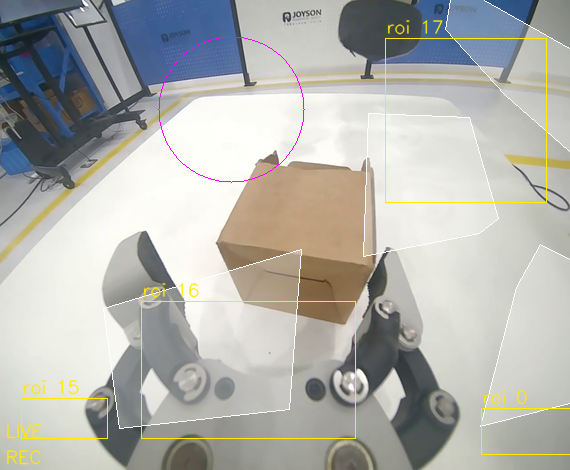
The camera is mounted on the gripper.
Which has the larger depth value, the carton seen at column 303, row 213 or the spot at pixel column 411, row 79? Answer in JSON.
{"result": "spot at pixel column 411, row 79"}
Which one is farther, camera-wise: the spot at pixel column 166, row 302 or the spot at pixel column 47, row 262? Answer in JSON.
{"result": "spot at pixel column 47, row 262"}
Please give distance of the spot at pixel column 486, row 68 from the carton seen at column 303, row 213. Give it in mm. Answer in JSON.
{"result_mm": 3601}
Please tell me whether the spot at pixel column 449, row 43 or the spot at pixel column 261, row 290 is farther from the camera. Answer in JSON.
{"result": "spot at pixel column 449, row 43"}
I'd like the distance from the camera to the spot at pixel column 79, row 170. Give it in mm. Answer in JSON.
{"result_mm": 1717}
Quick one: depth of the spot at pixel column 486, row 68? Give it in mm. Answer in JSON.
{"result_mm": 2082}
